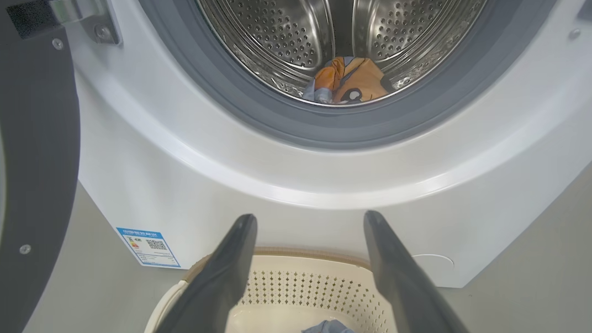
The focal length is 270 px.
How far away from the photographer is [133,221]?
15.50 inches

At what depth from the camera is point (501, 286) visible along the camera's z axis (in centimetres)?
47.3

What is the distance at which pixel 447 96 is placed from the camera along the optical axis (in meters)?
0.246

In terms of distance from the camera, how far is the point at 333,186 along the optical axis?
336 millimetres

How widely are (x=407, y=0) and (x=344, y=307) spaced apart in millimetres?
548

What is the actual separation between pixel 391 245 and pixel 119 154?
31.9 cm

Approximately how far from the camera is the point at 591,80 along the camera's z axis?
0.207m

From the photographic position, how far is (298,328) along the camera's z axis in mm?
428

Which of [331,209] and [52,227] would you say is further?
[331,209]

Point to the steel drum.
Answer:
(296, 23)

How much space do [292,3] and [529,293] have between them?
27.42 inches

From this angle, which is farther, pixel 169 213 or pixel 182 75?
pixel 169 213

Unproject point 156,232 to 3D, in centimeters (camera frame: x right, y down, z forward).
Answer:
(-20.2, 9.6, 40.9)

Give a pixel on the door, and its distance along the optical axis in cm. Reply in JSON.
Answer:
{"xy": [31, 145], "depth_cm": 18.9}

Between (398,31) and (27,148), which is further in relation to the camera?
(398,31)

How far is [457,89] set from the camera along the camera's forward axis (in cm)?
24.0

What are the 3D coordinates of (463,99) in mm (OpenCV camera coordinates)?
(158, -63, 247)

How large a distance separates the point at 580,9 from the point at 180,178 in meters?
0.402

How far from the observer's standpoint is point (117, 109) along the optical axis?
0.892 feet
